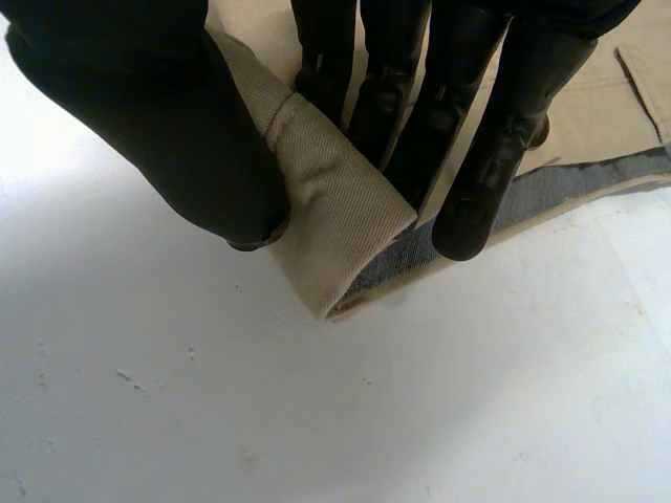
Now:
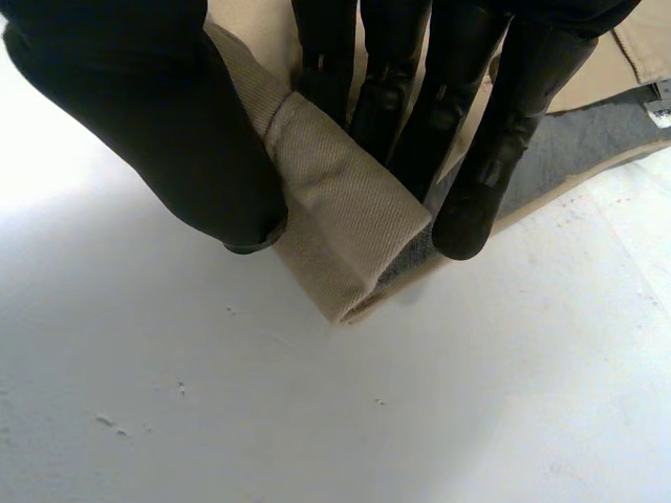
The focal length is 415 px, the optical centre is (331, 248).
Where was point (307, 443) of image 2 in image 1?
[299, 411]
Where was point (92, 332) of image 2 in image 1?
[117, 298]
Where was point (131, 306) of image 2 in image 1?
[152, 277]
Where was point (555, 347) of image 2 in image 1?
[537, 345]
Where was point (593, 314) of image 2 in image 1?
[578, 318]
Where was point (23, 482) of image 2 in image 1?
[54, 420]
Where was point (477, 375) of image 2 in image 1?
[460, 365]
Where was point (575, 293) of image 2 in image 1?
[562, 297]
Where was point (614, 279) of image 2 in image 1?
[603, 286]
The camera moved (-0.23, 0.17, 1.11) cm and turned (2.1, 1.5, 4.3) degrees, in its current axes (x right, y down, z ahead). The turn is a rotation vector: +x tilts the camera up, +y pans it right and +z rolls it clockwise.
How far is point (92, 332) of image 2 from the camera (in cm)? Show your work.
In image 1: (117, 298)
Lens distortion: small
With the camera's turn undone = (117, 298) rotated by (-2.1, -1.5, -4.3) degrees = (107, 331)
Disparity in x = 107 - 92 = 15 px
Pixels from centre = 107 - 331 = -224 px
Depth = (focal length × move right - pixels from centre × move ahead) / disparity = (415 × (-0.23) - (-224) × 1.11) / 15 = (-95.45 - (-248.64)) / 15 = 153.19 / 15 = 10.2 cm
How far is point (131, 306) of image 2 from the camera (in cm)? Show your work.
In image 1: (152, 277)
Lens distortion: small
With the camera's turn undone = (152, 277) rotated by (-2.1, -1.5, -4.3) degrees = (142, 307)
Disparity in x = 142 - 131 = 11 px
Pixels from centre = 142 - 331 = -189 px
Depth = (focal length × move right - pixels from centre × move ahead) / disparity = (415 × (-0.23) - (-189) × 1.11) / 11 = (-95.45 - (-209.79)) / 11 = 114.34 / 11 = 10.4 cm
